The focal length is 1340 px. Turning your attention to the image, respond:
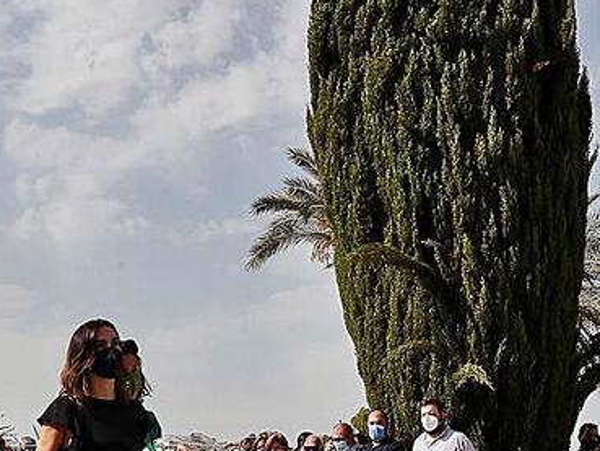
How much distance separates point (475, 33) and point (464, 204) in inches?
67.9

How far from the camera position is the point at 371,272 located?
44.9 feet

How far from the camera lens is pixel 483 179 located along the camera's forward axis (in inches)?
522

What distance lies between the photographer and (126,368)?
565 centimetres

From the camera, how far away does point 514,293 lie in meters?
13.1

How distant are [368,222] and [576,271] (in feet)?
7.25

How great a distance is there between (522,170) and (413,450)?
9.84ft

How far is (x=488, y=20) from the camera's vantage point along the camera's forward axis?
44.1ft

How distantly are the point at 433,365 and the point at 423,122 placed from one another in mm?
2431

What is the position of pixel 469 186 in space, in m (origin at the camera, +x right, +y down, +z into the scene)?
(1.69, -0.39, 13.27)

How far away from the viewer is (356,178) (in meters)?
13.9

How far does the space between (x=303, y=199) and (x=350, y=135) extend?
13.4 meters

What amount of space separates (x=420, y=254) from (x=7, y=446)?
6464mm

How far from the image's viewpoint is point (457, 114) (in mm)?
13379

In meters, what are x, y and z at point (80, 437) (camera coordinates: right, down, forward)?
(-0.86, 0.84, 5.38)

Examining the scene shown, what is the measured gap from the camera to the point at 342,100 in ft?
46.0

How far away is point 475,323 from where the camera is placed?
43.1ft

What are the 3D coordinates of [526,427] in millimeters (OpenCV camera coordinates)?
(2240, 1992, 13076)

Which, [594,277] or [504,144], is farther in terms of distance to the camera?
[594,277]
